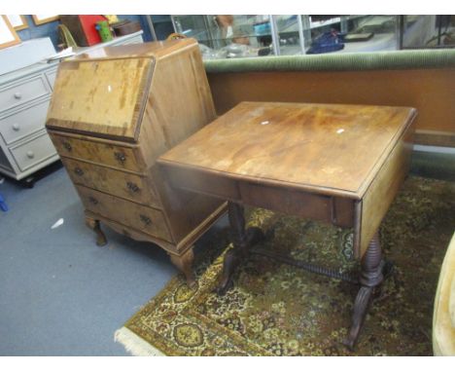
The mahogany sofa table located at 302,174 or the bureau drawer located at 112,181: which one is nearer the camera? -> mahogany sofa table
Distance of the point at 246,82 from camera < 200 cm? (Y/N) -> N
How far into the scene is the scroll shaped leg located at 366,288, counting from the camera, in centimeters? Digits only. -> 213.3
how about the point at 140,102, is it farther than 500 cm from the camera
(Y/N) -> N
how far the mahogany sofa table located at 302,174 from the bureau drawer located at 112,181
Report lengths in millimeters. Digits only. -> 1007
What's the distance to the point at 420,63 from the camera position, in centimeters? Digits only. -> 206.6
